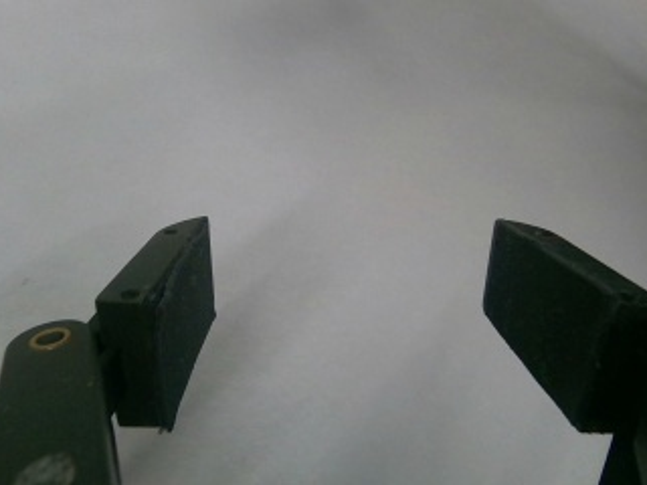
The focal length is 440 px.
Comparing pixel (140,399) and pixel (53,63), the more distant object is pixel (53,63).
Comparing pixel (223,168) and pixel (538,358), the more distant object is pixel (223,168).
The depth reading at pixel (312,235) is 7 inches.
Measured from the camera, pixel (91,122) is 6 inches away.
